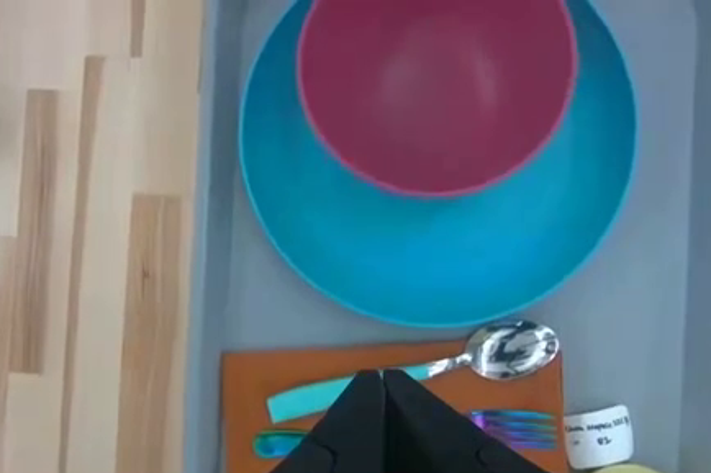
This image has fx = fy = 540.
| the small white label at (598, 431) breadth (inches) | 1.7 |
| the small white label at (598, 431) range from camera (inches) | 14.0 |
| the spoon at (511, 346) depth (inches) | 13.7 |
